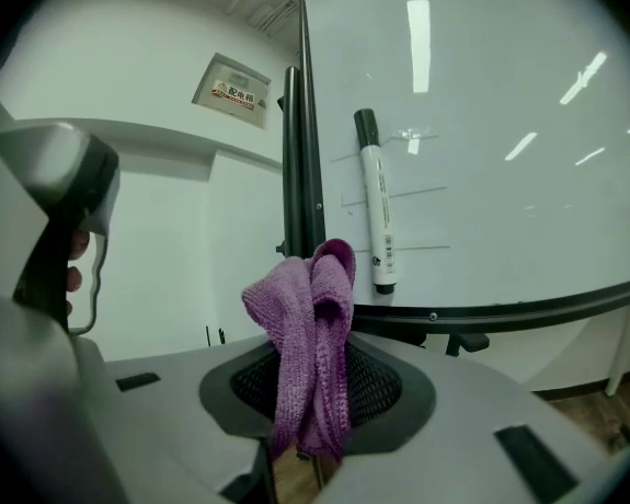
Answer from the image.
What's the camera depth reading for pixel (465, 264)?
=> 8.8 cm or so.
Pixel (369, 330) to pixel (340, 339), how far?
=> Roughly 5.9 cm.
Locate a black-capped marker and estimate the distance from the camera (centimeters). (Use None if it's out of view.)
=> (376, 203), 11.3 cm
